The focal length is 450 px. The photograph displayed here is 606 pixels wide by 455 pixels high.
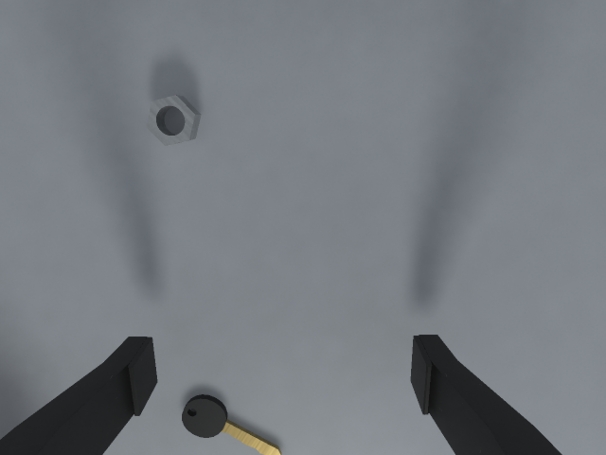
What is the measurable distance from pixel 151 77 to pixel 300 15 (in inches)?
2.30

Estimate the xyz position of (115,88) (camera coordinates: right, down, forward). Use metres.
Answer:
(-0.069, -0.051, 0.165)

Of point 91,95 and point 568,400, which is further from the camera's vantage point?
point 568,400

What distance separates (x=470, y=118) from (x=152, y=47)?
0.387 feet

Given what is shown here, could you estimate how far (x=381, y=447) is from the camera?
0.648 feet

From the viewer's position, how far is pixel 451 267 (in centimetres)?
17.6

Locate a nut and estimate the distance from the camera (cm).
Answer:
[159, 119], 16.2 cm

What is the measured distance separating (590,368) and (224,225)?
6.34 inches

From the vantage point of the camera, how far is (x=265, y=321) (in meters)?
0.18

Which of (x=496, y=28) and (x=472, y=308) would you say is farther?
(x=472, y=308)

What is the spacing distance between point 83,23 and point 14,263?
0.10 m

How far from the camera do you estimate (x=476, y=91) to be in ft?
0.53

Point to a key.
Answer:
(218, 422)

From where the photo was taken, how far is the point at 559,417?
0.19 m

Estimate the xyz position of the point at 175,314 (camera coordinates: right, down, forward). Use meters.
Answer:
(-0.053, 0.036, 0.186)

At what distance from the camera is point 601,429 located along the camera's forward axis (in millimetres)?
191

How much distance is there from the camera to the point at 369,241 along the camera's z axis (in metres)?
0.17

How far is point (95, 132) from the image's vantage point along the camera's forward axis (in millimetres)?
169
